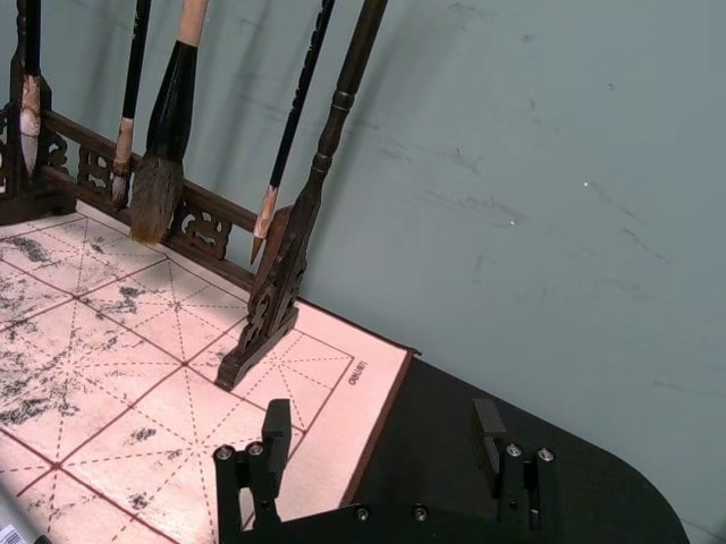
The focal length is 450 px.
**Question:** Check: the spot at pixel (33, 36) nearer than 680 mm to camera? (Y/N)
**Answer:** Y

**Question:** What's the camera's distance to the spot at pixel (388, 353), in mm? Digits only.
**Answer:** 411

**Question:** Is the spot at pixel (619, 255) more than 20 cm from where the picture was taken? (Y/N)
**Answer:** Y

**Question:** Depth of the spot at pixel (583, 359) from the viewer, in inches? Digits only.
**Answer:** 15.6

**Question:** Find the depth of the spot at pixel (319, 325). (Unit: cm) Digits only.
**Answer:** 41.3

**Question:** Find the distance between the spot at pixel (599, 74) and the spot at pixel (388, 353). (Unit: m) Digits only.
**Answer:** 0.281

